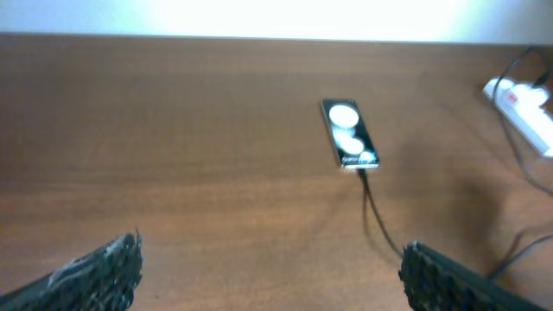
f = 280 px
> how far sideways is the phone at (354, 148) from the tool tip
(in cm)
Right by 13.2 cm.
> How much reach is still needed along the approach axis to get level with the phone at (354, 148), in cm?
About 36.5 cm.
